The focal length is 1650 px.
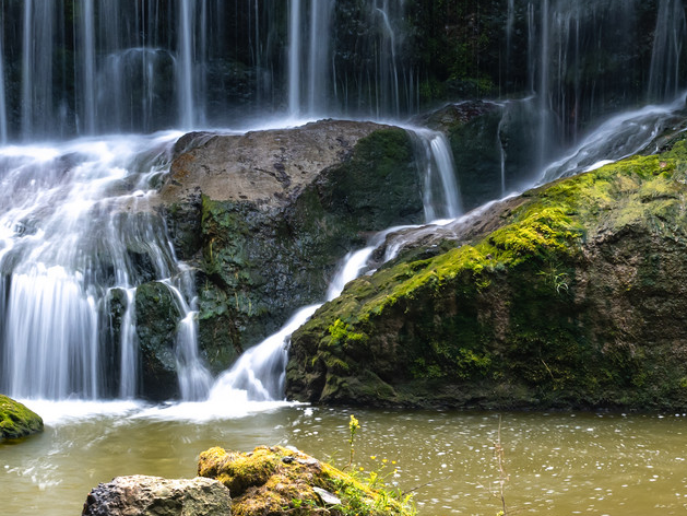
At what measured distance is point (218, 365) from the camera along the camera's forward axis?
10.7 m

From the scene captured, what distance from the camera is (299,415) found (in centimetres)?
958

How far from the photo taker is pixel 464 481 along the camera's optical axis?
7.49 m

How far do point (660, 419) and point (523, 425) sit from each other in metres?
0.83

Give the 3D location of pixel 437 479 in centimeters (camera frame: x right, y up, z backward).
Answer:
(44, -101, -756)

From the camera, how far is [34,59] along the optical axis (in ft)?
44.6

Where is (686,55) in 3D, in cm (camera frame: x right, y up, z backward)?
(276, 163, -1300)

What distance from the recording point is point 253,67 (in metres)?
13.7

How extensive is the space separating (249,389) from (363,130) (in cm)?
249

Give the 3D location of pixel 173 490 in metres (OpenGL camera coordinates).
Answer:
(-0.50, -0.69, -5.08)

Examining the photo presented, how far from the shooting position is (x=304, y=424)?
364 inches

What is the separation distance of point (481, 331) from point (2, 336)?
3.13m

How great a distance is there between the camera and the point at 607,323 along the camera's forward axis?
9.66 meters

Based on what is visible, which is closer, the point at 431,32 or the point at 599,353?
the point at 599,353

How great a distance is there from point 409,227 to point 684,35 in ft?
10.1

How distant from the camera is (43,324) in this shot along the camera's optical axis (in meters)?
10.8

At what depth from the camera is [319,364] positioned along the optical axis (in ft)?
33.1

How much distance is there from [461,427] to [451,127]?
424 centimetres

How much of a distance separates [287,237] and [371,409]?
1870 mm
